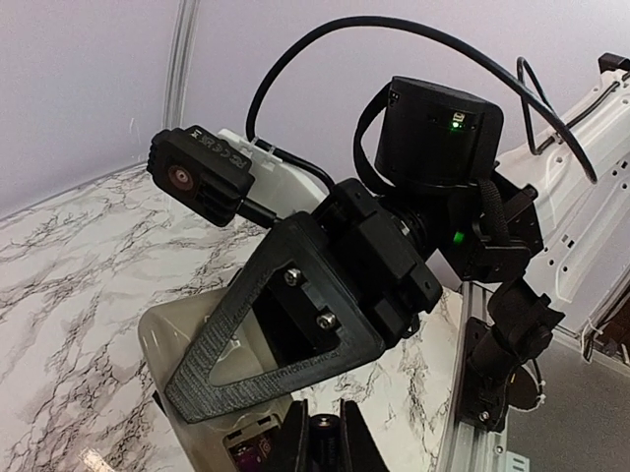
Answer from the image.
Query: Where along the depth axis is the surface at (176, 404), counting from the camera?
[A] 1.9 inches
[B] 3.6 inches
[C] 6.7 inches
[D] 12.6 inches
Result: B
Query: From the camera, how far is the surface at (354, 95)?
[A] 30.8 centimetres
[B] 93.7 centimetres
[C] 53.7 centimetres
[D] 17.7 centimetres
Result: C
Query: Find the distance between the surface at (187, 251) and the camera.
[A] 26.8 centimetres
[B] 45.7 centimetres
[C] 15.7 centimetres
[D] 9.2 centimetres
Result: B
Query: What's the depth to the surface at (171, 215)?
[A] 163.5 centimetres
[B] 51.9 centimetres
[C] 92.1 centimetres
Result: B
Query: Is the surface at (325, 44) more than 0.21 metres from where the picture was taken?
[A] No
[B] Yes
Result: B
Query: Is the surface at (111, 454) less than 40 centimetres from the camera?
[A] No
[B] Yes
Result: B
